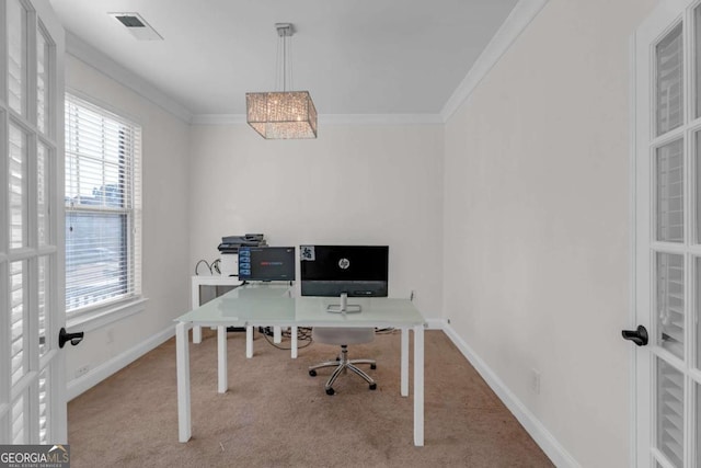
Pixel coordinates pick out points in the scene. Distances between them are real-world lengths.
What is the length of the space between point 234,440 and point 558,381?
6.13 feet

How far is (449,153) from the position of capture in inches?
153

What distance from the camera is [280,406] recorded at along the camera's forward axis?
2.39m

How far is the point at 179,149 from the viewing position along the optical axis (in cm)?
396

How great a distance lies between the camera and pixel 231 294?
2826 mm

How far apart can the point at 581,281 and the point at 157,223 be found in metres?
3.72

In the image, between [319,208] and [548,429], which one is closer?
[548,429]

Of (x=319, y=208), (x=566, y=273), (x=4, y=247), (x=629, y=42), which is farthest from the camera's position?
(x=319, y=208)

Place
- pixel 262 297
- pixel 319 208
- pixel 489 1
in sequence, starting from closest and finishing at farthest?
pixel 489 1
pixel 262 297
pixel 319 208

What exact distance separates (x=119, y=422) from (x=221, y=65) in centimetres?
281

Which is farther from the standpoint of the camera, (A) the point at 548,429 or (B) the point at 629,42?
(A) the point at 548,429

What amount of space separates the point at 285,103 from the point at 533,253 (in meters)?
1.81

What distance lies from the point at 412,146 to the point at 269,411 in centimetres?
322

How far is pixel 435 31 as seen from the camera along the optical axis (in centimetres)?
238

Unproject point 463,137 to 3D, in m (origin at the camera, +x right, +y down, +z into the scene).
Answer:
(1.15, -0.97, 3.38)

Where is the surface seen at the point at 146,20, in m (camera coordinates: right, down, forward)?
(-1.38, -1.45, 2.27)

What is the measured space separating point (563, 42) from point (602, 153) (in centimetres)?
71

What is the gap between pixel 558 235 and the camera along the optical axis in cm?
179

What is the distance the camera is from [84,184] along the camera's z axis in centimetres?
268

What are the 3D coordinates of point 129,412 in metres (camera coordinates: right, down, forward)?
(-1.52, 1.23, 2.31)

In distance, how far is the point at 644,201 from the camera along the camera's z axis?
45.6 inches

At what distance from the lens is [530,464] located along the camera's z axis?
1804 mm

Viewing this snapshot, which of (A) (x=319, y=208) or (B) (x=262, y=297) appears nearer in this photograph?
(B) (x=262, y=297)
